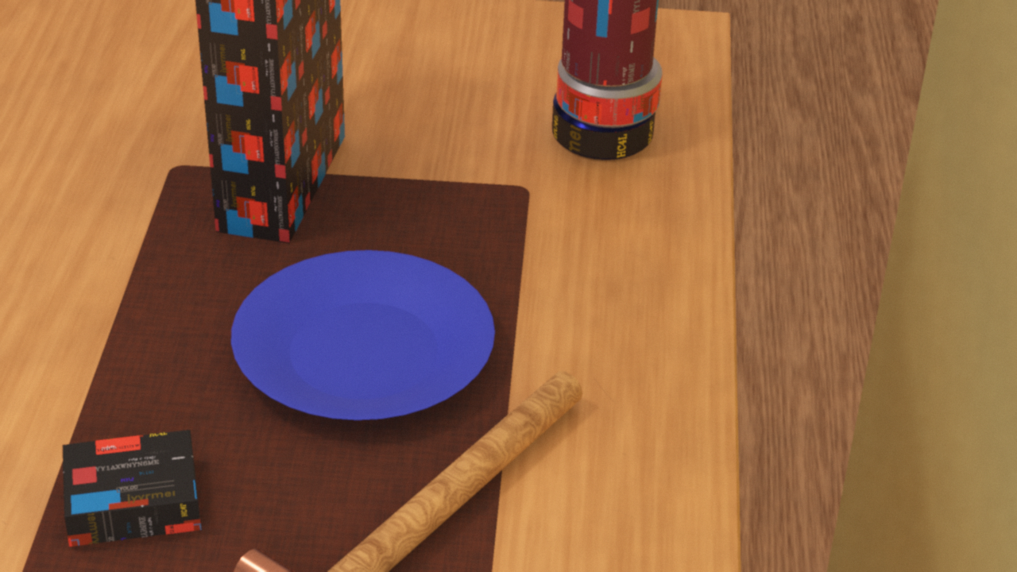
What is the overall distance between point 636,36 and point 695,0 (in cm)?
221.5

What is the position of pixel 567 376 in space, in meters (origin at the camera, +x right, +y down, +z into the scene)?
(0.041, 0.062, 1.274)

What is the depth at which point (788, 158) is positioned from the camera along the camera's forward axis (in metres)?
3.205

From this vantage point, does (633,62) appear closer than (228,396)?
No

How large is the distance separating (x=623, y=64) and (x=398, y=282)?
260 millimetres

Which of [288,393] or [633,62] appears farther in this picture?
[633,62]

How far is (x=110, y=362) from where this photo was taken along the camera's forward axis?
4.300 ft

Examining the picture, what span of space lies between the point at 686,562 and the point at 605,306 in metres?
0.259

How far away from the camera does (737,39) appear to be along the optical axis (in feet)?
11.516

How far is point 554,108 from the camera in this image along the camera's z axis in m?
1.528

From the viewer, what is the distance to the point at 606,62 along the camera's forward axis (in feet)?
4.789

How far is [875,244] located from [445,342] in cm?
181.3

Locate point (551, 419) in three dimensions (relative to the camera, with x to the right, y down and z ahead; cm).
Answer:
(2.9, 9.0, 125.5)

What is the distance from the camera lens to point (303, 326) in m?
1.341

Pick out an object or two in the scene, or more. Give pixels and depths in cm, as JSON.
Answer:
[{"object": "box", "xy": [129, 488], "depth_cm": 117.5}]

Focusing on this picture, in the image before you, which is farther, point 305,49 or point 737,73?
point 737,73

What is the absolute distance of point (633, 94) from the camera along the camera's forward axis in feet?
4.852

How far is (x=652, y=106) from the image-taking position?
59.11 inches
